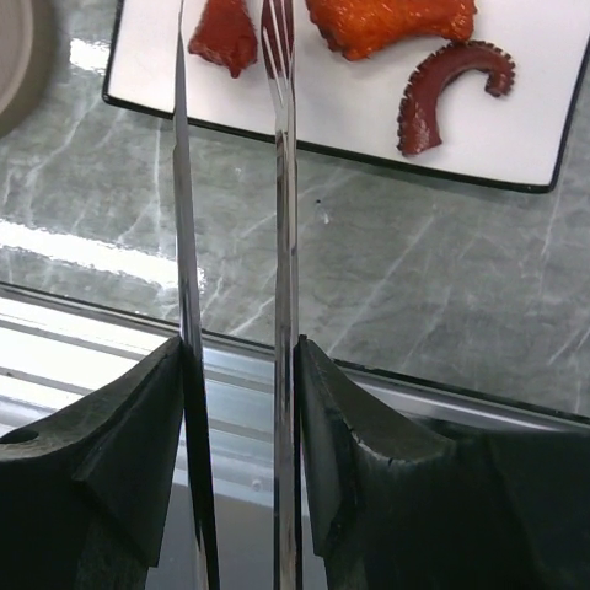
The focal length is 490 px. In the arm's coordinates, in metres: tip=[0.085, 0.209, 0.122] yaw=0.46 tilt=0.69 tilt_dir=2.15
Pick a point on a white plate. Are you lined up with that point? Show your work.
White plate: at (507, 141)
Spot straight below the gripper: (272, 286)
Error right in the image ≈ 0.109 m
Error up in the image ≈ 0.071 m
Image right, in the arm's axes = (cos(yaw), sin(yaw)) = (cos(0.46), sin(0.46)) = (0.896, 0.444)
Image up, in the arm's axes = (-sin(yaw), cos(yaw)) = (-0.444, 0.896)
Move = error right * image right + error up * image up = 0.109 * (0.896, 0.444) + 0.071 * (-0.444, 0.896) = (0.066, 0.112) m
Goal = tip + move = (0.085, 0.209) + (0.066, 0.112) = (0.151, 0.321) m
Length of the move = sqrt(0.066^2 + 0.112^2) = 0.130 m
Lined up (within 0.02 m)? 0.130 >= 0.02, so no
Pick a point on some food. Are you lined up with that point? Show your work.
Food: at (355, 27)
Spot straight below the gripper: (272, 286)
Error right in the image ≈ 0.038 m
Error up in the image ≈ 0.116 m
Image right, in the arm's axes = (cos(yaw), sin(yaw)) = (cos(0.46), sin(0.46)) = (0.896, 0.444)
Image up, in the arm's axes = (-sin(yaw), cos(yaw)) = (-0.444, 0.896)
Move = error right * image right + error up * image up = 0.038 * (0.896, 0.444) + 0.116 * (-0.444, 0.896) = (-0.017, 0.121) m
Goal = tip + move = (0.085, 0.209) + (-0.017, 0.121) = (0.068, 0.330) m
Length of the move = sqrt((-0.017)^2 + 0.121^2) = 0.122 m
Lined up (within 0.02 m)? 0.122 >= 0.02, so no
